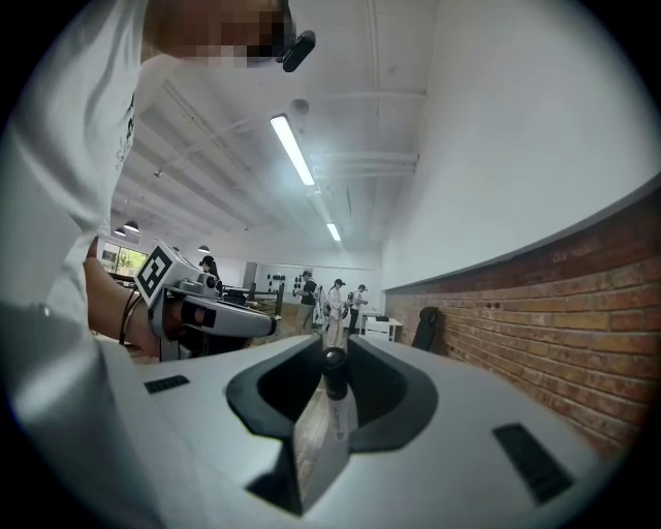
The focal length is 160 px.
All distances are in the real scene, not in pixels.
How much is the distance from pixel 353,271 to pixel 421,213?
3.56 m
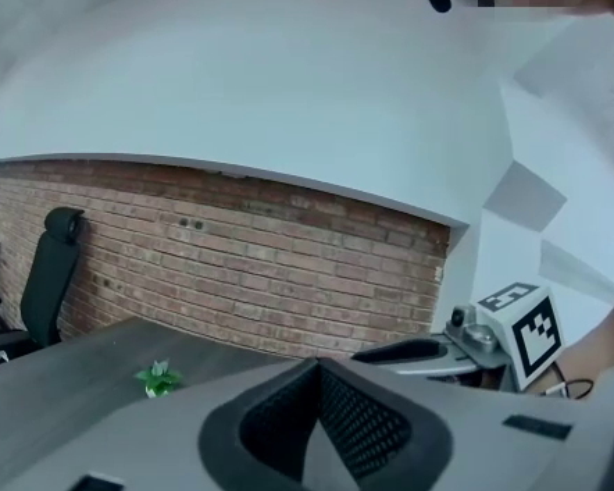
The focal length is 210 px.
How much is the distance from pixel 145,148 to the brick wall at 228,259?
0.58 m
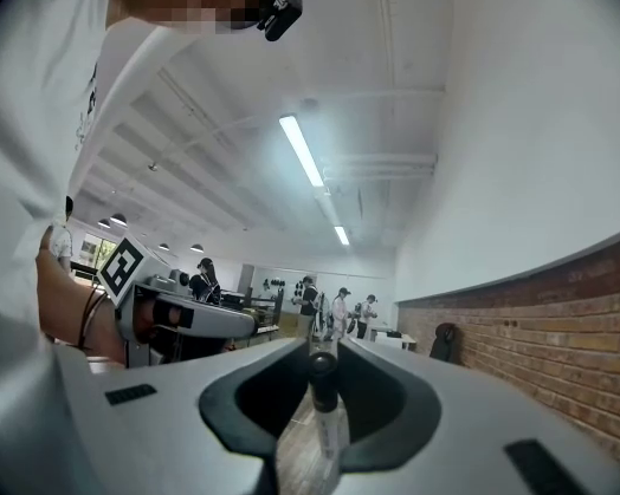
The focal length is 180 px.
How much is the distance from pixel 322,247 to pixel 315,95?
4.08 m
